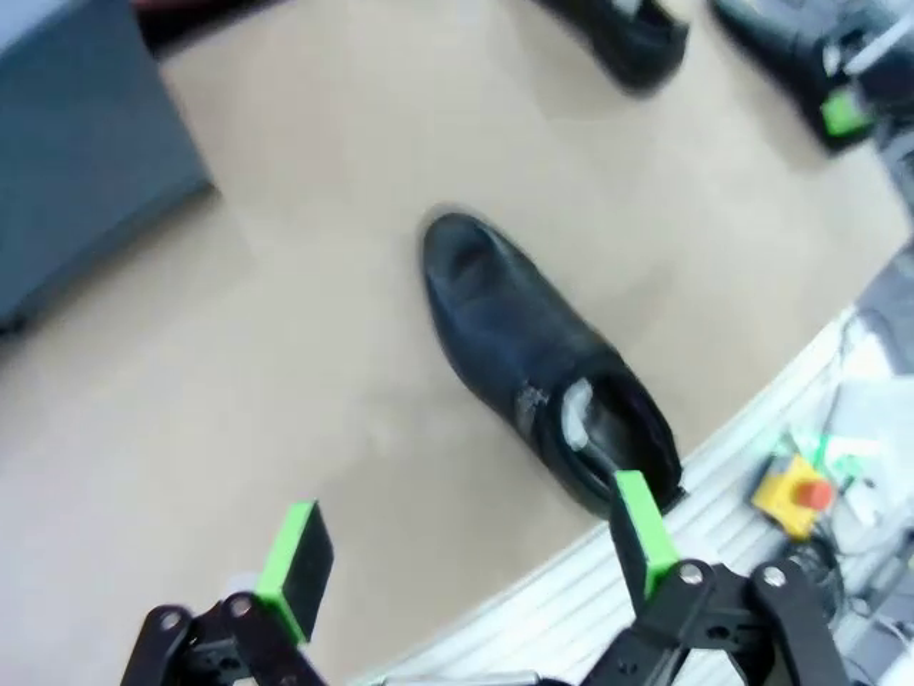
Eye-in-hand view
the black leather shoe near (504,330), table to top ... 87 mm
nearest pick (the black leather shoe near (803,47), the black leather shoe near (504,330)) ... The black leather shoe near (504,330)
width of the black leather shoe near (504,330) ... 85 mm
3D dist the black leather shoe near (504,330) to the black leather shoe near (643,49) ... 299 mm
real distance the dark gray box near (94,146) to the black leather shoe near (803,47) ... 702 mm
